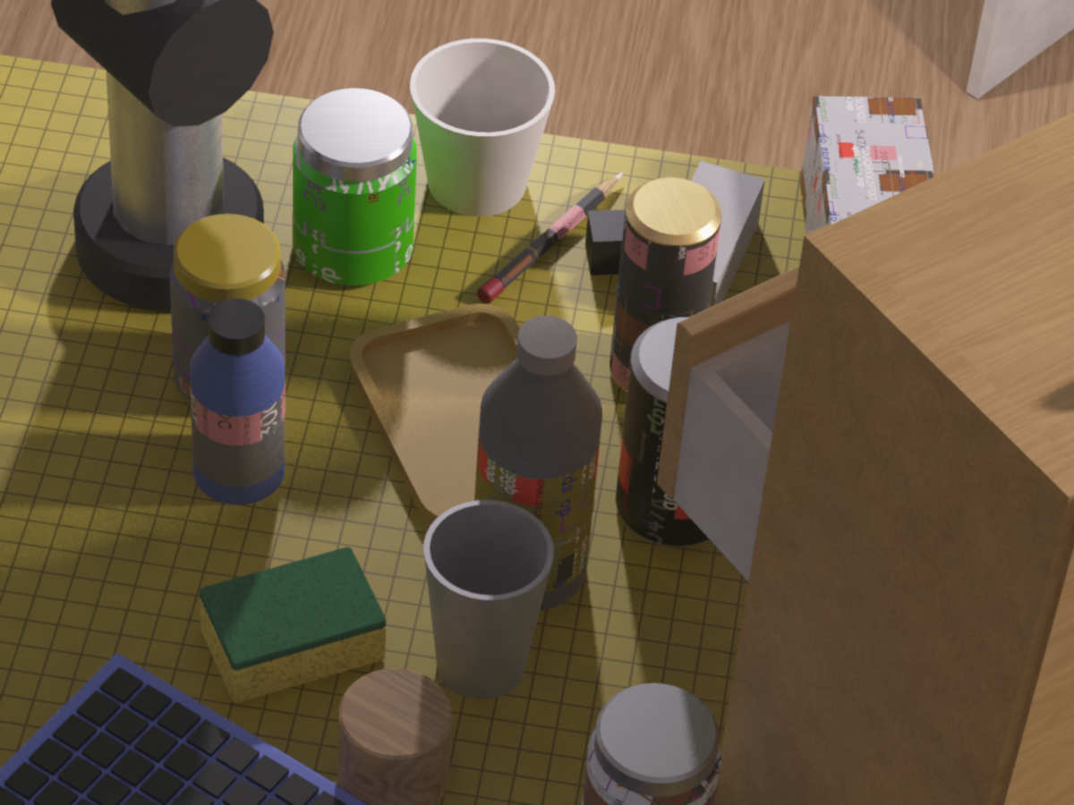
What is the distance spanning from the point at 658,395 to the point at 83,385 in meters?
0.35

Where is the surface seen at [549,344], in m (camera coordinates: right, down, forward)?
(0.006, -0.029, 1.696)

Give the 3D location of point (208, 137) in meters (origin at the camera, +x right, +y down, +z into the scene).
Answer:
(-0.186, -0.150, 1.890)

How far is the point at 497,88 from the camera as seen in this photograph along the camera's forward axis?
2024 millimetres

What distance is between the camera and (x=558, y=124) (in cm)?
314.6

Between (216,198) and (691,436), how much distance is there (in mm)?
420

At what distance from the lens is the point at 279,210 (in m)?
2.01

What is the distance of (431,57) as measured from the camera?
6.545 ft

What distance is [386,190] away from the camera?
1.91 meters

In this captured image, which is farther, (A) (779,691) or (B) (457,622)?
(B) (457,622)

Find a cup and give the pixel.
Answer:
(480, 122)

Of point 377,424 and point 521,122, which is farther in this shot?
point 521,122

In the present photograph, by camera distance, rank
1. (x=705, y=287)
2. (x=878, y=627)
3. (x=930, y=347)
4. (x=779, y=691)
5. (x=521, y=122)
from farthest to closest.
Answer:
(x=521, y=122) → (x=705, y=287) → (x=779, y=691) → (x=878, y=627) → (x=930, y=347)

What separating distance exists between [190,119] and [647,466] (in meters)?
0.32

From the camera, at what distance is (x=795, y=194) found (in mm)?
2044

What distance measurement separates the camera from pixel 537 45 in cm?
322.0

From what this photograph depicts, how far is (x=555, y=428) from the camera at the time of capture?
1714 mm

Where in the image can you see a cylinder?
(395, 739)

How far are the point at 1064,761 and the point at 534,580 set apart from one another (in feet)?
1.06
